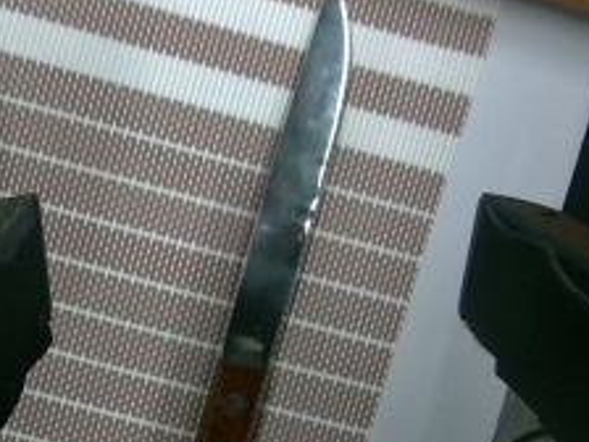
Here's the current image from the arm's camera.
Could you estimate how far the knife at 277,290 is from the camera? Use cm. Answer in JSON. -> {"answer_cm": 15.3}
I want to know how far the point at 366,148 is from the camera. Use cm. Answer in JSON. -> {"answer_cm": 16.4}
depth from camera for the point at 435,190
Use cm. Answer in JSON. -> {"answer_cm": 16.7}
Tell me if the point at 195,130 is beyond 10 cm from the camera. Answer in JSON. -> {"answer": true}
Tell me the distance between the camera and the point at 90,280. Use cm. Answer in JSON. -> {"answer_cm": 15.0}
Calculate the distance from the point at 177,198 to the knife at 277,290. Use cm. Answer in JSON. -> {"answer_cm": 3.7}
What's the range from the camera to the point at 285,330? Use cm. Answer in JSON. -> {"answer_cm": 16.1}
